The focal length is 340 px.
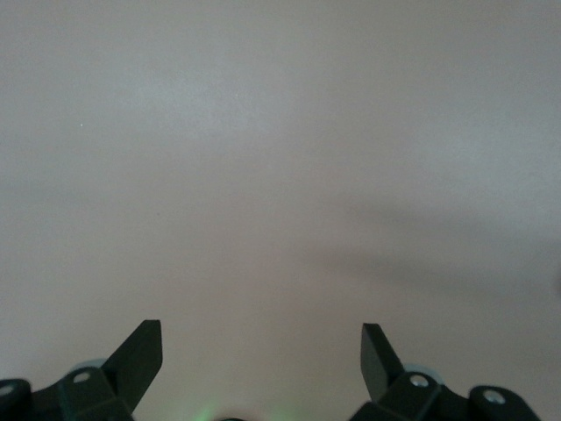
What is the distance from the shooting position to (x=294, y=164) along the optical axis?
59.5 cm

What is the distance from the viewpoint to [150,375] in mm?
138

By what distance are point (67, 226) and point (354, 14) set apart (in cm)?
63.6

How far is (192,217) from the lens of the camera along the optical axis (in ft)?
2.035

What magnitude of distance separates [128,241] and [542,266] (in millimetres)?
757

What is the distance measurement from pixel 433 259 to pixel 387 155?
0.206 meters

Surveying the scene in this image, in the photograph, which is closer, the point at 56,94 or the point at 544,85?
the point at 544,85

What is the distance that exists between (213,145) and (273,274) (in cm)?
25.7

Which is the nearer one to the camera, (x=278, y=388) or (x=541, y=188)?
(x=541, y=188)

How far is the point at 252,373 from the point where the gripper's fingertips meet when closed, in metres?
0.565

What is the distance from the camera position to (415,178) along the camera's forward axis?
589 mm

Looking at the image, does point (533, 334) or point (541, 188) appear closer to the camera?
point (541, 188)

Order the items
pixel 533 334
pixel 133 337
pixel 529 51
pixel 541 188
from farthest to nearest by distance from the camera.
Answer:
pixel 533 334
pixel 541 188
pixel 529 51
pixel 133 337

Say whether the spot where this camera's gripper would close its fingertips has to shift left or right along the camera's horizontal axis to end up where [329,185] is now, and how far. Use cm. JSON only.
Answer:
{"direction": "right", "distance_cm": 9.1}

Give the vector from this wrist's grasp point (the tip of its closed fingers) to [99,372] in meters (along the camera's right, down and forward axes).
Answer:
(-0.047, -0.013, -0.059)

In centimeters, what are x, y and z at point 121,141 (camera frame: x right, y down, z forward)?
(-28.9, -13.0, 60.4)

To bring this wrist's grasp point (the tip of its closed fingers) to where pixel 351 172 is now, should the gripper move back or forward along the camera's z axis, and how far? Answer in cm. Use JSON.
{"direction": "forward", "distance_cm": 42.8}

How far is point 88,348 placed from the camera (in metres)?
0.678

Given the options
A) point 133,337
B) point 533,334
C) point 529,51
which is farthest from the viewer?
point 533,334

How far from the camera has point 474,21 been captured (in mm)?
541

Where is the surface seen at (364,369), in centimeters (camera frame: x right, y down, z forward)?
(3.6, 6.9, 15.1)

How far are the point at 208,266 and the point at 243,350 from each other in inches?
7.14

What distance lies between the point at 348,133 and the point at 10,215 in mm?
647

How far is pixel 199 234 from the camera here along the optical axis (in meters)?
0.625

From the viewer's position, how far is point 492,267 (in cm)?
60.9

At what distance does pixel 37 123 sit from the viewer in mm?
605

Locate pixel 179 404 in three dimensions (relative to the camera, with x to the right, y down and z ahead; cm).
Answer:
(-21.3, 39.0, 69.1)
